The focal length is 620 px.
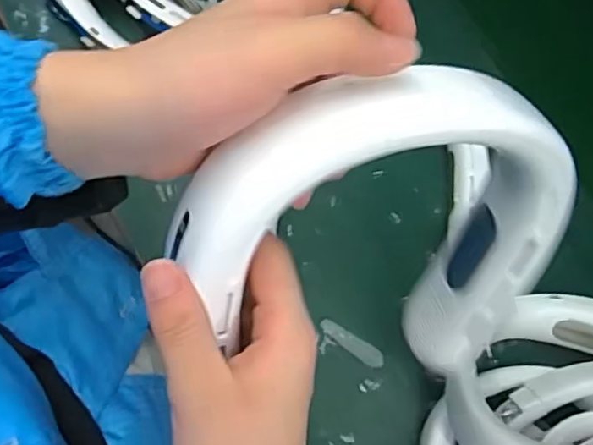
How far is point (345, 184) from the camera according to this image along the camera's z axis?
582 millimetres

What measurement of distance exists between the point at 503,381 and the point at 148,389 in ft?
0.982

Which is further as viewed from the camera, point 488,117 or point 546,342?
point 546,342

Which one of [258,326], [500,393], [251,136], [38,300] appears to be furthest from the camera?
[500,393]

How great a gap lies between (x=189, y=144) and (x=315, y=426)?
0.394 m

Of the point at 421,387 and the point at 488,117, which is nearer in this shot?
the point at 488,117

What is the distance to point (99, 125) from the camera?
213mm

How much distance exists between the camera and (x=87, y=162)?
231 millimetres

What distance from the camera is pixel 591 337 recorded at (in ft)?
1.742

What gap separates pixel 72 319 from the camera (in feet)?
1.239

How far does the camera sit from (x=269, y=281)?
255 mm

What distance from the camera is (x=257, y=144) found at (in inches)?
8.77

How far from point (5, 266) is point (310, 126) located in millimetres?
274

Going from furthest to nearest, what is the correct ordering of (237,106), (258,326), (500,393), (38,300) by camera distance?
(500,393) > (38,300) > (258,326) > (237,106)

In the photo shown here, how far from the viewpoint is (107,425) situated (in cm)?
34.2

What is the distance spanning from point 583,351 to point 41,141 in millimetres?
485

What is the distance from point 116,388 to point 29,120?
20.1 centimetres

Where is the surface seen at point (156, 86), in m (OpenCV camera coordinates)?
(-0.046, -0.045, 0.204)

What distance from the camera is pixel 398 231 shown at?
0.582 m

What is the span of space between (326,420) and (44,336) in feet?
0.920

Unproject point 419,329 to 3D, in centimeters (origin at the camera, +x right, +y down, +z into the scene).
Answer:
(7.4, 6.5, 37.5)

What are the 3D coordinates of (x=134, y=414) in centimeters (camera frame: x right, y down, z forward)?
(-9.4, 11.1, 35.8)

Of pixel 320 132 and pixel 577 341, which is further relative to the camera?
pixel 577 341
